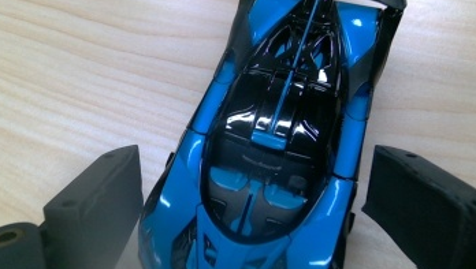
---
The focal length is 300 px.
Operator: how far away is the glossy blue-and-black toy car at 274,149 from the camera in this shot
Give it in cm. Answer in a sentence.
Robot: The z-distance from the camera to the glossy blue-and-black toy car at 274,149 is 8.3 centimeters.
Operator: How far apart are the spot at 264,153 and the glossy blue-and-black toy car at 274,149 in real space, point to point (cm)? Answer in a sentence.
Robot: The straight-line distance between the spot at 264,153 and the glossy blue-and-black toy car at 274,149 is 0.3 centimeters.
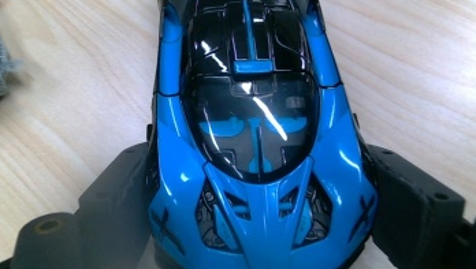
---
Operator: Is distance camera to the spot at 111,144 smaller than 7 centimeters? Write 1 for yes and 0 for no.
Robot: 0
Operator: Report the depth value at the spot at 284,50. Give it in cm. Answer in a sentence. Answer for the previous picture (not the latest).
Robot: From the lens, the spot at 284,50 is about 9.0 centimeters away.
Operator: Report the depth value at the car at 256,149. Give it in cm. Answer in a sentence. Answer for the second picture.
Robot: Looking through the camera, the car at 256,149 is about 7.3 centimeters away.
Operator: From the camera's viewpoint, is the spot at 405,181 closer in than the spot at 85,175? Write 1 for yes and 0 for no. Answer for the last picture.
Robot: 1
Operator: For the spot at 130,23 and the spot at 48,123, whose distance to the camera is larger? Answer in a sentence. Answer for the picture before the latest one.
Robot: For the spot at 130,23 versus the spot at 48,123, the deeper object is the spot at 130,23.
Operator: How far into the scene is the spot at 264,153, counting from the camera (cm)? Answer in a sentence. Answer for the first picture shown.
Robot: The z-distance from the camera to the spot at 264,153 is 8.3 centimeters.
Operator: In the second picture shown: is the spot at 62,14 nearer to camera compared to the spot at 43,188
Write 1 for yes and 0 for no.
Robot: 0
